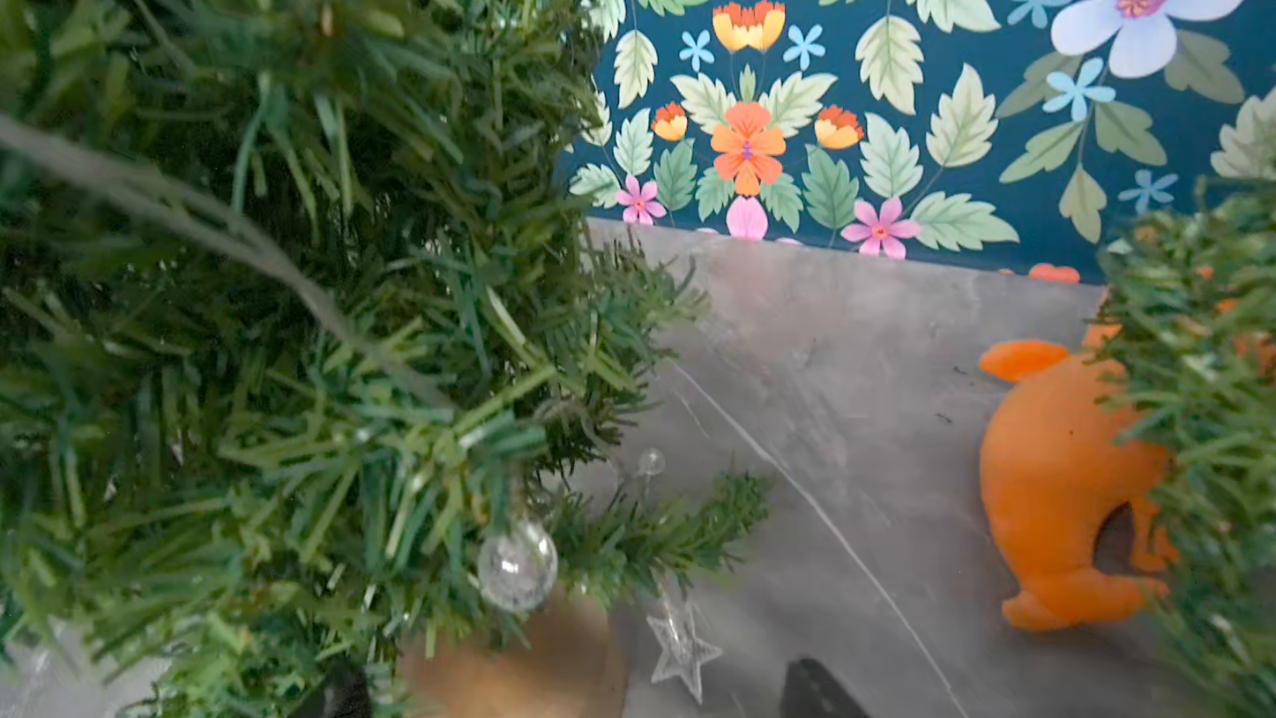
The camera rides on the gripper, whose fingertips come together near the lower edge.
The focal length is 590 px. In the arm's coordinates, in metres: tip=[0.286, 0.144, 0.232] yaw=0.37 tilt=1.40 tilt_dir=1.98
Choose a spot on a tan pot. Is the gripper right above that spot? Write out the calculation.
Tan pot: pixel (522, 708)
Spot straight below the gripper: below the picture
Error right in the picture ≈ -0.055 m
Error up in the picture ≈ 0.082 m
Picture right, in the arm's axes = (cos(yaw), sin(yaw)) = (cos(0.37), sin(0.37)) = (0.932, 0.362)
Picture up, in the arm's axes = (-sin(yaw), cos(yaw)) = (-0.362, 0.932)
Move = error right × picture right + error up × picture up = -0.055 × (0.932, 0.362) + 0.082 × (-0.362, 0.932) = (-0.081, 0.057) m
Target = tip + move = (0.286, 0.144) + (-0.081, 0.057) = (0.205, 0.201) m
Length of the move = √((-0.081)² + 0.057²) = 0.099 m
Lined up (within 0.02 m)? 0.099 ≥ 0.02, so no
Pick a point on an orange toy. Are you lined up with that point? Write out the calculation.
Orange toy: pixel (1056, 469)
Spot straight below the gripper: below the picture
Error right in the picture ≈ 0.212 m
Error up in the picture ≈ 0.159 m
Picture right, in the arm's axes = (cos(yaw), sin(yaw)) = (cos(0.37), sin(0.37)) = (0.932, 0.362)
Picture up, in the arm's axes = (-sin(yaw), cos(yaw)) = (-0.362, 0.932)
Move = error right × picture right + error up × picture up = 0.212 × (0.932, 0.362) + 0.159 × (-0.362, 0.932) = (0.140, 0.225) m
Target = tip + move = (0.286, 0.144) + (0.140, 0.225) = (0.426, 0.369) m
Length of the move = √(0.140² + 0.225²) = 0.265 m
Lined up (within 0.02 m)? 0.265 ≥ 0.02, so no
